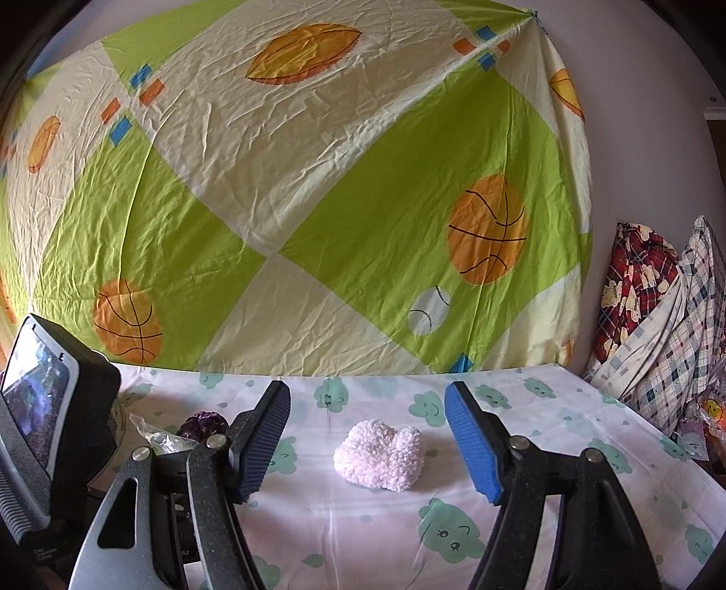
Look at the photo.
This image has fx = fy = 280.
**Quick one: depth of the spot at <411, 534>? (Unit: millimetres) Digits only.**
153

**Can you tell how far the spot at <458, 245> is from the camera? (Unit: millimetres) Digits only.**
364

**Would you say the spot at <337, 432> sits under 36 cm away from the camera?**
Yep

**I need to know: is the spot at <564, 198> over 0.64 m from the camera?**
Nope

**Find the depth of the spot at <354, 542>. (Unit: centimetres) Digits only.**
14.5

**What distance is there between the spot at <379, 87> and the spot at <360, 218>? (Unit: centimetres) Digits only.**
18.8

